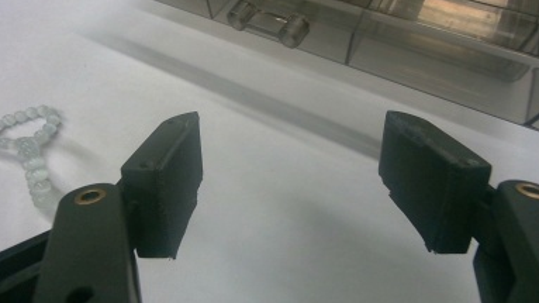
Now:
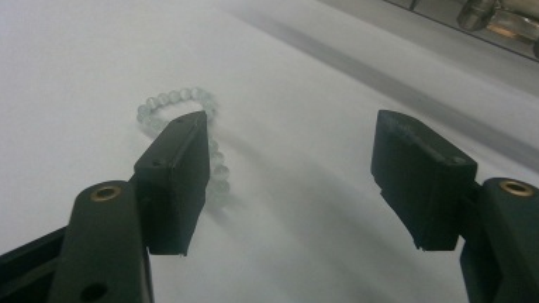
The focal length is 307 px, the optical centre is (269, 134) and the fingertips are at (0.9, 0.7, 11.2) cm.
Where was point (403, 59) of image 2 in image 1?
[235, 62]
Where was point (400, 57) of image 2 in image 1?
[233, 60]
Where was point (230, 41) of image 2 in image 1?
[82, 61]
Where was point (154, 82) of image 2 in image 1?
[1, 105]
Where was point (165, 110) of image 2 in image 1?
[12, 130]
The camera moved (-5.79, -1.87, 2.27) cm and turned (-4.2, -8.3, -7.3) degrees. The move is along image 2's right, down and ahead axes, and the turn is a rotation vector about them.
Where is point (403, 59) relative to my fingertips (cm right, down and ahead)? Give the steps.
In image 1: (235, 62)
Lens distortion: small
Without the rotation = (235, 62) rotated by (4.2, 8.3, 7.3) degrees = (290, 37)
Disparity in x = 290 − 403 = -113 px
Pixels from centre = 290 − 269 = 21 px
Depth = (focal length × move right − pixels from centre × move ahead) / disparity = (307 × (-5.79) − 21 × 2.27) / (-113) = (-1777.53 − 47.67) / (-113) = -1825.2 / (-113) = 16.2 cm
Right of the camera = (x − centre x) × depth / focal length = (403 − 269) × 16.2 / 307 = 7.1 cm
Down from the camera = (y − centre y) × depth / focal length = (59 − 134) × 16.2 / 307 = -4.0 cm
Offset = (right, down, depth) − fingertips = (7.1, -4.0, 16.2) − (0.9, 0.7, 11.2) = (6.2, -4.7, 5.0) cm
Between the fingers? no
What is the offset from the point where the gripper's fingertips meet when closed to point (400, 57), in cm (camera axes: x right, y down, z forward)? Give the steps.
In image 1: (233, 60)
Lens distortion: small
Without the rotation = (233, 60) rotated by (4.2, 8.3, 7.3) degrees = (289, 35)
Disparity in x = 289 − 400 = -111 px
Pixels from centre = 289 − 269 = 20 px
Depth = (focal length × move right − pixels from centre × move ahead) / disparity = (307 × (-5.79) − 20 × 2.27) / (-111) = (-1777.53 − 45.4) / (-111) = -1822.93 / (-111) = 16.4 cm
Right of the camera = (x − centre x) × depth / focal length = (400 − 269) × 16.4 / 307 = 7.0 cm
Down from the camera = (y − centre y) × depth / focal length = (57 − 134) × 16.4 / 307 = -4.1 cm
Offset = (right, down, depth) − fingertips = (7.0, -4.1, 16.4) − (0.9, 0.7, 11.2) = (6.1, -4.8, 5.2) cm
Between the fingers? no
